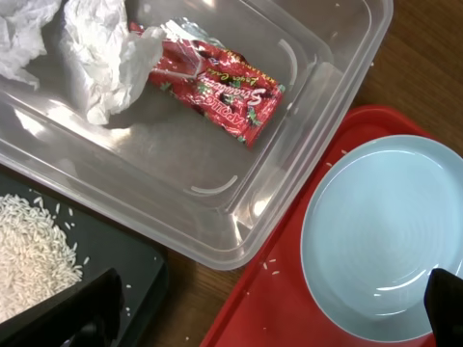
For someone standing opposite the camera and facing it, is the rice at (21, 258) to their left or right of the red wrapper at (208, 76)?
Right

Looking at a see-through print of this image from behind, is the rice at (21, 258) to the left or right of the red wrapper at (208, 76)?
Right

